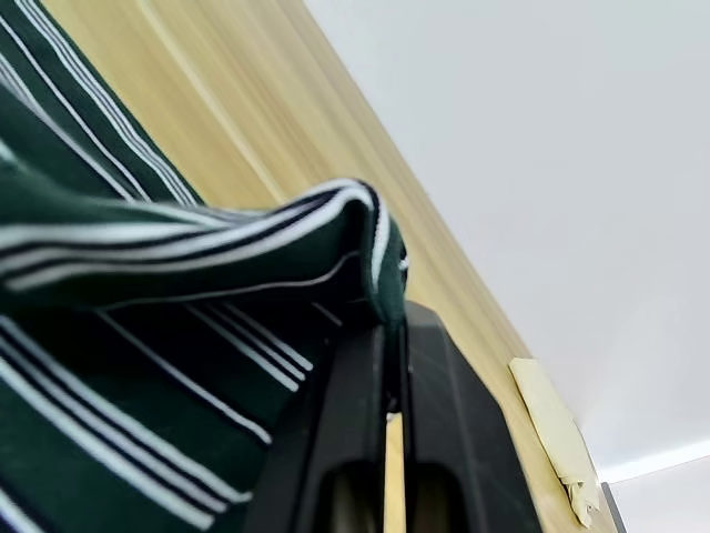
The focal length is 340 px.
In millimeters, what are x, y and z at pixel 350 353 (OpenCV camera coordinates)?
(-2, 14, 68)

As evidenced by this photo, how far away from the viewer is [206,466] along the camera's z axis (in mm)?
101

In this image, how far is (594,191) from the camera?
481 millimetres

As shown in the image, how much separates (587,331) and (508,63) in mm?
436

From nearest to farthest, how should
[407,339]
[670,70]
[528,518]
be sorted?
[528,518]
[407,339]
[670,70]

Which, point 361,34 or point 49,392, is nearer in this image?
point 49,392

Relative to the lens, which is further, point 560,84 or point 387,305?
point 560,84

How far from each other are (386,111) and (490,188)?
19.7 centimetres

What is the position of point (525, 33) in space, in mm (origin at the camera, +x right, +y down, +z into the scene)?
(214, -323, 431)

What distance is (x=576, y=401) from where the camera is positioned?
64.6cm

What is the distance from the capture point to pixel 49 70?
0.156 m

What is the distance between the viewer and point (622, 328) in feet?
1.830

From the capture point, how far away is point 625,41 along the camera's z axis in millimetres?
407

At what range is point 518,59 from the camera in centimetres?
44.3

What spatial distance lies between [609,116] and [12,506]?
0.615 metres

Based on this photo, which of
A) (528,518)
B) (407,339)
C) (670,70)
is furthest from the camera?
(670,70)

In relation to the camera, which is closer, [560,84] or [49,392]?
[49,392]

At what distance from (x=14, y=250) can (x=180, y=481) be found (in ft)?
0.256

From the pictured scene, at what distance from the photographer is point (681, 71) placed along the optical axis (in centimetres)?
40.1

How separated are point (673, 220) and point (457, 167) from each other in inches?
12.15

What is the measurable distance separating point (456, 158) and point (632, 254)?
300mm

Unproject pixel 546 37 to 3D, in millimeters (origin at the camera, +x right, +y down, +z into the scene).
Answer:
(239, -315, 426)

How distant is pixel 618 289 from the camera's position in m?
0.530
